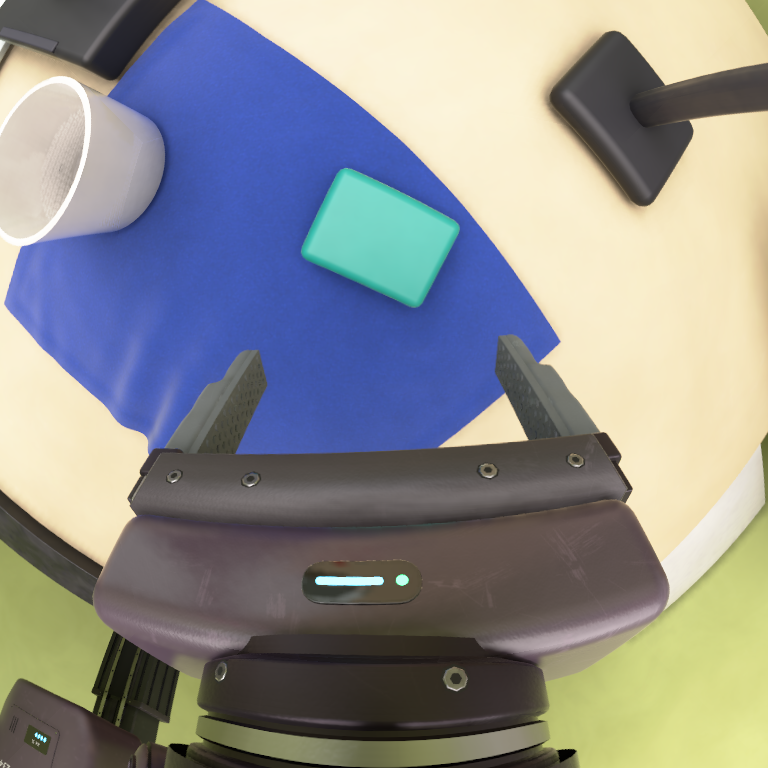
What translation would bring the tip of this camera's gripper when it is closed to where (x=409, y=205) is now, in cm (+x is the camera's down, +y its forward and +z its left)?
(-9.0, 2.1, -1.7)

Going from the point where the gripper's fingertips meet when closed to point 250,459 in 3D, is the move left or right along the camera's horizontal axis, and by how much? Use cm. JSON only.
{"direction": "left", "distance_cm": 2.8}

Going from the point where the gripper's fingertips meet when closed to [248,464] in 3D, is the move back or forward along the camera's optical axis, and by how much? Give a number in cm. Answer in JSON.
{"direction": "back", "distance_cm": 8.8}

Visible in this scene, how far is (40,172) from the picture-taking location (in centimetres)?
13.5

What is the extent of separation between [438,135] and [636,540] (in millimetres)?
259

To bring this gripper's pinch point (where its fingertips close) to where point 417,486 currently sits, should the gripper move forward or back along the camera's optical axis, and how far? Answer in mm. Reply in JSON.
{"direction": "back", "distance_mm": 95}

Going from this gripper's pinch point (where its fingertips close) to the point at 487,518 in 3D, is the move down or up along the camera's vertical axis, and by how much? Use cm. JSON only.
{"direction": "down", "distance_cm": 3.7}

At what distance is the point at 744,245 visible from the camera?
25.6 cm

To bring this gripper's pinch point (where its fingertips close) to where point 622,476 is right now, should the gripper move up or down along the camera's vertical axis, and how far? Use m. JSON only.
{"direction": "down", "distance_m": 0.036}

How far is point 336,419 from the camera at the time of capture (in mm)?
286

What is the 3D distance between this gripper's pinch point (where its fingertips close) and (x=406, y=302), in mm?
61

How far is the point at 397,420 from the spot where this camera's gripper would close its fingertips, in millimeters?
135

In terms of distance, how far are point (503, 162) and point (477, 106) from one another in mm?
48

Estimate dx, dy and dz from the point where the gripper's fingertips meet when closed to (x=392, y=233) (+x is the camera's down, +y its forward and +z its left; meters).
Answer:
(-0.074, 0.027, -0.007)

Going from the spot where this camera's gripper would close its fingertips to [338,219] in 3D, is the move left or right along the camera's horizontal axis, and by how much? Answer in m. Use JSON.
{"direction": "left", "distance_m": 0.023}

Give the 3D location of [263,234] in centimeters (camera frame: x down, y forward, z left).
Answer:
(-10.3, 22.3, 8.3)

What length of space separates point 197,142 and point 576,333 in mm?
340

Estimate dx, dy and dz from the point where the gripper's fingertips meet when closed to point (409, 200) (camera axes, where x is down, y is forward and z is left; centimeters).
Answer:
(-9.3, 2.0, -1.7)

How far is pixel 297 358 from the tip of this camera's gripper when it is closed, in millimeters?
117

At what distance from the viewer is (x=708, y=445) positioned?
37.7 centimetres
